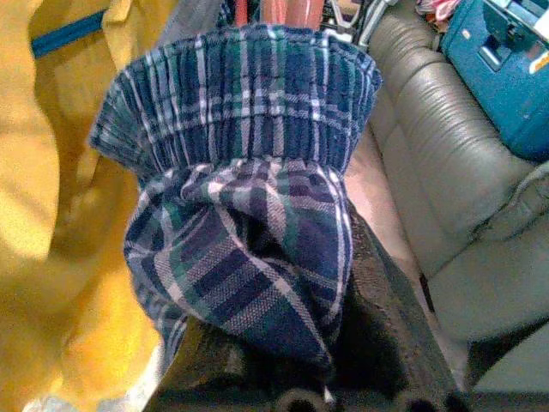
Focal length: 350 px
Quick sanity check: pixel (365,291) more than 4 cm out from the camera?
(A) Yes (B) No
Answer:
(A) Yes
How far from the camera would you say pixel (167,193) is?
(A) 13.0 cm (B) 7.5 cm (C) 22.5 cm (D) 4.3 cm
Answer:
(B) 7.5 cm
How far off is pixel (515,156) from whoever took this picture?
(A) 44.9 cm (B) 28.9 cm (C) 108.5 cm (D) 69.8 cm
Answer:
(D) 69.8 cm
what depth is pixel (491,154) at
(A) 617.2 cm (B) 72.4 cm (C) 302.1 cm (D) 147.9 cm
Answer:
(B) 72.4 cm
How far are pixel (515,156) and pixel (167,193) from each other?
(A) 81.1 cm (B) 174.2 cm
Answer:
(A) 81.1 cm
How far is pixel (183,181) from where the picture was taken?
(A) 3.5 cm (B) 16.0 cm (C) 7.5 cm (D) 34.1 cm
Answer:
(C) 7.5 cm
